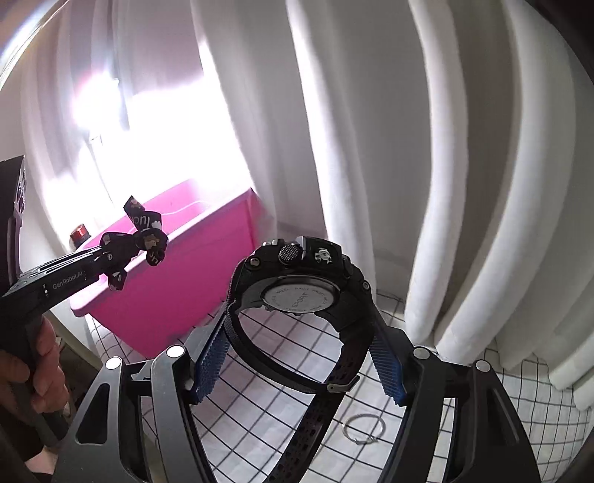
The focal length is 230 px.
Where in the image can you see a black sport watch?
(297, 294)

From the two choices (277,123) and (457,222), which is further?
(277,123)

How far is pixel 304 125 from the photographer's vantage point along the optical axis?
0.284 m

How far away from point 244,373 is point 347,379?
26.6 cm

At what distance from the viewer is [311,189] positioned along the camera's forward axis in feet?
1.176

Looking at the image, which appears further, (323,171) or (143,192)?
(143,192)

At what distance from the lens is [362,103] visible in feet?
0.677

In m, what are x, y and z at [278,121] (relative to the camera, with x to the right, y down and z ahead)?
(-0.029, -0.198, 0.300)

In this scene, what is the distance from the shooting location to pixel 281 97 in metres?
0.265

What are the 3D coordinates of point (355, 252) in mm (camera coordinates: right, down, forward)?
(78, -2, 302)

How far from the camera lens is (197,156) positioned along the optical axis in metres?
0.450

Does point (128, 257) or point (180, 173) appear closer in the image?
point (128, 257)

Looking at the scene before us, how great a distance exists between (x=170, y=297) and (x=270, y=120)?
313mm

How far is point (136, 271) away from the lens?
0.236 metres

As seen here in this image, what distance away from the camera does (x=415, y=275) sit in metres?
0.263

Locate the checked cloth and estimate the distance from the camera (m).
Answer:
[276,399], 0.273 m

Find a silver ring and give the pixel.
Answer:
(364, 427)

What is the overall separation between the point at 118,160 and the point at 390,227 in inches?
29.25

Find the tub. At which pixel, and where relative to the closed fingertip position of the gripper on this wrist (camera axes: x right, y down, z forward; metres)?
(178, 275), offset (-0.182, -0.004, 0.182)

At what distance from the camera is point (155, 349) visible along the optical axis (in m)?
0.322

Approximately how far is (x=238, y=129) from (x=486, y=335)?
435 millimetres
